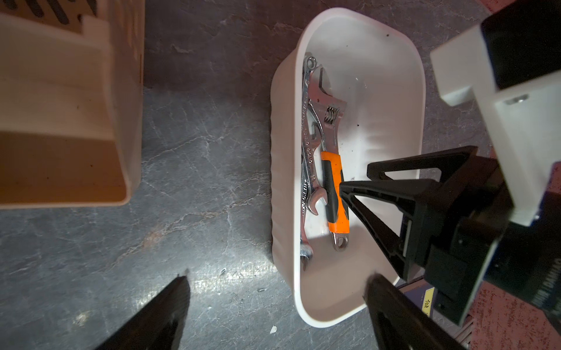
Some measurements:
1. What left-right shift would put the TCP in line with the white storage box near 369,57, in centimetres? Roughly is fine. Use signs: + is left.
-9
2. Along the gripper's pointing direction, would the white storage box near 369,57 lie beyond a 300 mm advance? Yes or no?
no
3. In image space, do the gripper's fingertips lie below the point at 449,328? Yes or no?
no
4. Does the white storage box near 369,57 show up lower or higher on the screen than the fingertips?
higher
